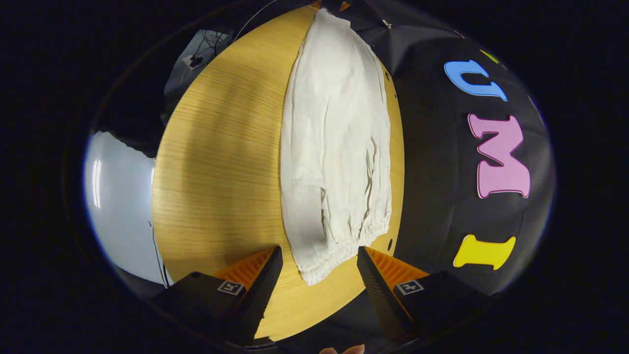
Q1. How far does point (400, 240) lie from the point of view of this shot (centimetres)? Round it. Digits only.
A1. 63

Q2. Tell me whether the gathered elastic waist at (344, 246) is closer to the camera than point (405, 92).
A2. yep

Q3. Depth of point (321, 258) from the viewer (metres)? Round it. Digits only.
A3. 0.17

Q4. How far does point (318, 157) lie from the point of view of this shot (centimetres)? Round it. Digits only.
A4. 16

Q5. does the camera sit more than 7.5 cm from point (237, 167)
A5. yep

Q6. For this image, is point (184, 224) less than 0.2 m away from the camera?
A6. yep

